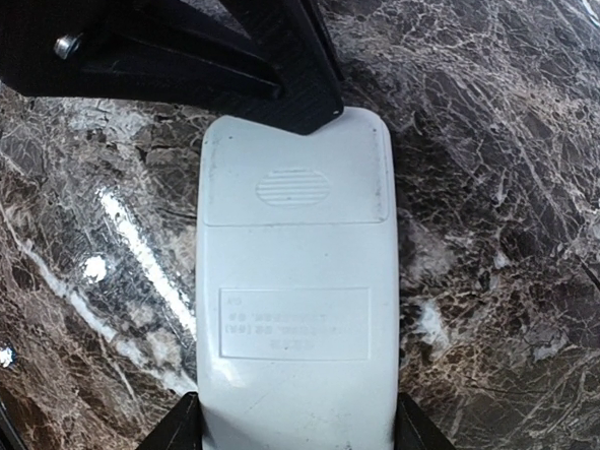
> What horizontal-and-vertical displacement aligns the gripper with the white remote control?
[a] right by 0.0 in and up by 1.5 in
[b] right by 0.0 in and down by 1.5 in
a
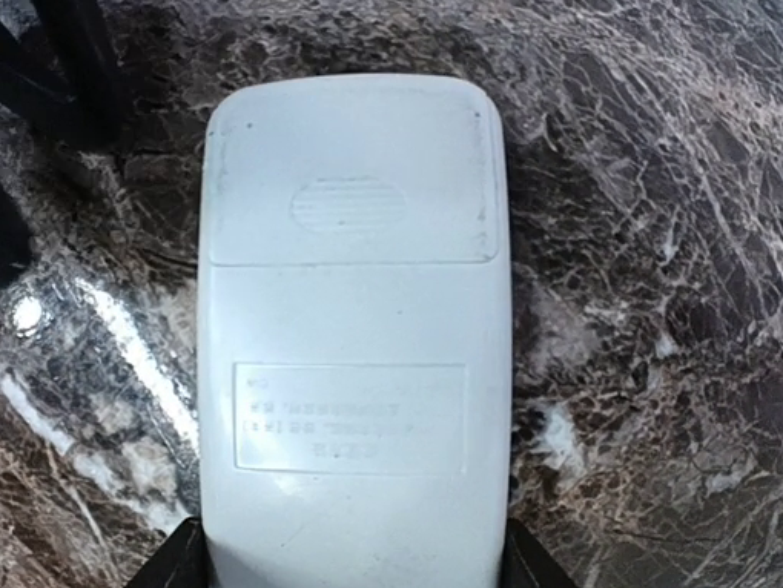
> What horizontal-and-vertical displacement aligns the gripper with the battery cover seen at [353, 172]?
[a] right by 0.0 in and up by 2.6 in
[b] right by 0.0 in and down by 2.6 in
a
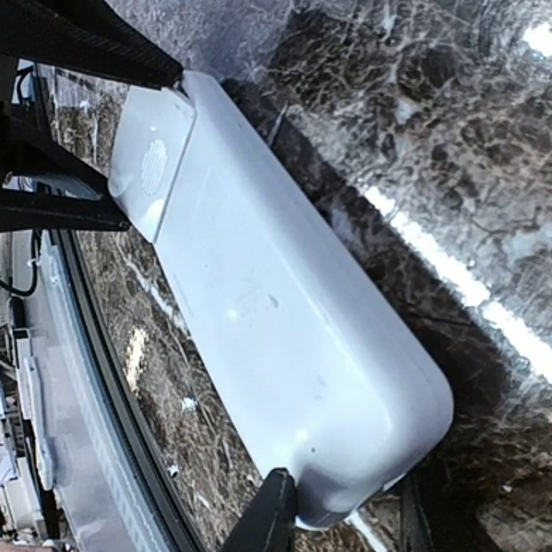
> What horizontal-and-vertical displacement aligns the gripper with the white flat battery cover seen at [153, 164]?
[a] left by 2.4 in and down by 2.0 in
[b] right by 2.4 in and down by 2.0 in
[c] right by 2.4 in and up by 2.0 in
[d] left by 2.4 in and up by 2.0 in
d
